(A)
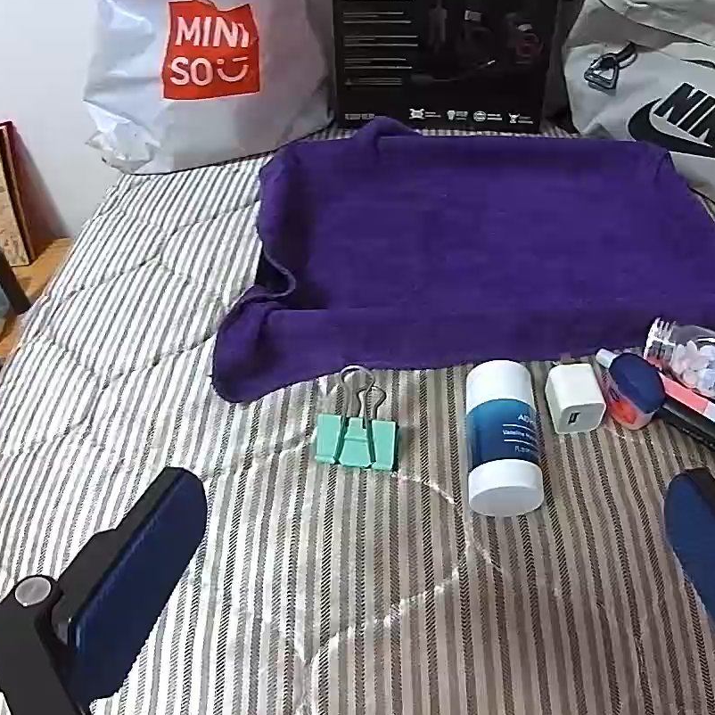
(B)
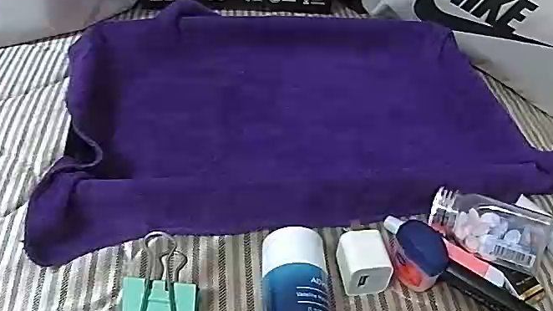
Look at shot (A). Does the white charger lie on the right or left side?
Right.
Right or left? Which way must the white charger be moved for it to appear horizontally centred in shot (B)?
Left.
